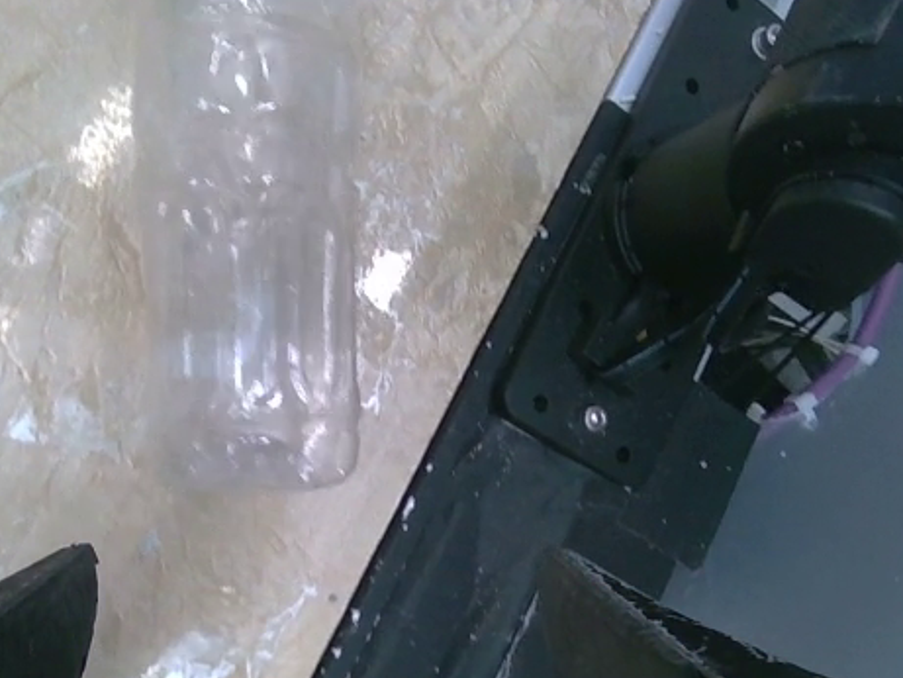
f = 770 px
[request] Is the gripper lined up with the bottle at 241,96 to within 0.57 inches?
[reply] nope
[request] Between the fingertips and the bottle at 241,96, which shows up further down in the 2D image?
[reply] In the 2D image, the fingertips appear further down.
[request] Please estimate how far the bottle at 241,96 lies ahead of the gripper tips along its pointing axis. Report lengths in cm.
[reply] 17.4 centimetres more.
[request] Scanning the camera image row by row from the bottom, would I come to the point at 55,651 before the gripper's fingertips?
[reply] Yep.
